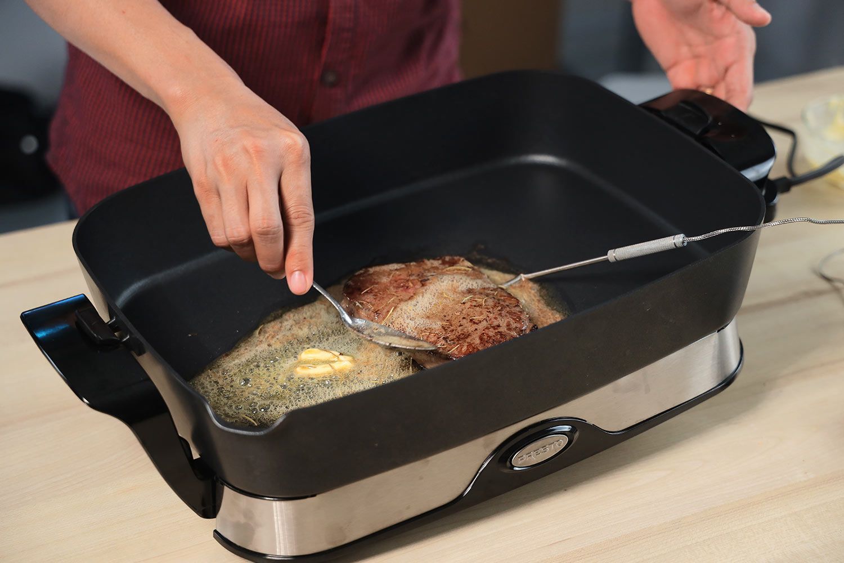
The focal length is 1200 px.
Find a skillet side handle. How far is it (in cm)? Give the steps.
Position in the image: (120, 396)
Endpoints: (42, 306), (218, 507)
Size in the image = sqrt((218 - 42)^2 + (507 - 306)^2) = 267 px
Actual size ≈ 15.1 cm
Depth = focal length * actual size / size in the image = 1200 * 15.1 / 267 = 67.9 cm
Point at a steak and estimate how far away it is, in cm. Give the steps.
Position in the image: (437, 304)
Endpoints: (344, 286), (535, 326)
Size in the image = sqrt((535 - 344)^2 + (326 - 286)^2) = 195 px
Actual size ≈ 13.4 cm
Depth = focal length * actual size / size in the image = 1200 * 13.4 / 195 = 82.5 cm
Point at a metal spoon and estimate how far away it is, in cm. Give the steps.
Position in the image: (376, 329)
Endpoints: (314, 287), (435, 349)
Size in the image = sqrt((435 - 314)^2 + (349 - 287)^2) = 136 px
Actual size ≈ 9.1 cm
Depth = focal length * actual size / size in the image = 1200 * 9.1 / 136 = 80.3 cm
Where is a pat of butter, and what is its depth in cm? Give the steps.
Position in the image: (318, 365)
Endpoints: (293, 368), (354, 360)
Size in the image = sqrt((354 - 293)^2 + (368 - 360)^2) = 62 px
Actual size ≈ 3.9 cm
Depth = focal length * actual size / size in the image = 1200 * 3.9 / 62 = 75.5 cm
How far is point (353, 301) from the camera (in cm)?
82.5
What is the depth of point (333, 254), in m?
0.87
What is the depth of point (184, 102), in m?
0.75
